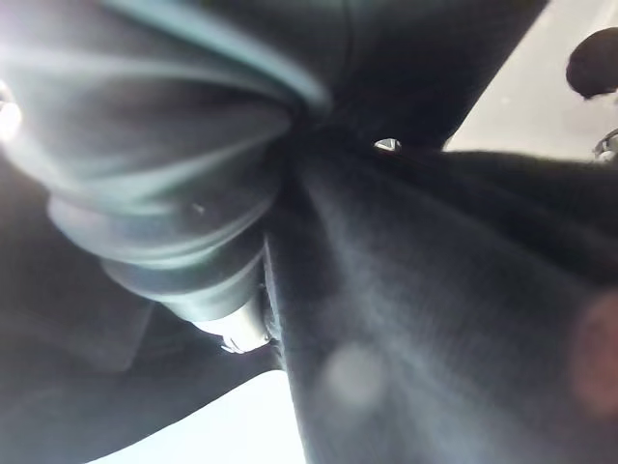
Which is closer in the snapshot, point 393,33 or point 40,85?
point 393,33

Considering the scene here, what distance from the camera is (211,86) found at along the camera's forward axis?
0.091 metres

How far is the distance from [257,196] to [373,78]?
0.044 m

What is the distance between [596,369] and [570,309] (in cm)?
1.4

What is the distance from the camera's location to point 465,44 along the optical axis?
6.3 cm

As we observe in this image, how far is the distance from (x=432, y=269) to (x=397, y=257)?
0.013m

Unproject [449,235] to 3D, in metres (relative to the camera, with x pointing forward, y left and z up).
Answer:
(0.069, -0.035, 0.002)

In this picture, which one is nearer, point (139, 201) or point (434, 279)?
point (434, 279)

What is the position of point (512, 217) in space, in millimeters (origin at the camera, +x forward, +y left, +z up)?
(59, -43, 5)

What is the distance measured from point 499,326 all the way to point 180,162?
11.1cm

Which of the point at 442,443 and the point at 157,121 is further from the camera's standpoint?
the point at 157,121

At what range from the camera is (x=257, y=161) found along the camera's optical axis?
0.342ft

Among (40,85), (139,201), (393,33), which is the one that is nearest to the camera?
(393,33)

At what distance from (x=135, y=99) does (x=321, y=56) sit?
0.214ft

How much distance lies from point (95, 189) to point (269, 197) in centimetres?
7.5

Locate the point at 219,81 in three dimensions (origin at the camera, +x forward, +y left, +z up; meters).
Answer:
(0.088, 0.024, 0.048)

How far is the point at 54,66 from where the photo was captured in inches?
2.97

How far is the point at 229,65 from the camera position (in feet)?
0.205

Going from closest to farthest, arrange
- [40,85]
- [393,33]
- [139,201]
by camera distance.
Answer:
[393,33]
[40,85]
[139,201]

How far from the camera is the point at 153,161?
0.100m

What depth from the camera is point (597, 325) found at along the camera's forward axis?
0.216 feet

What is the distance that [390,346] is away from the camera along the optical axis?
79 mm

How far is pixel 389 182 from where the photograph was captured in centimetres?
6.1
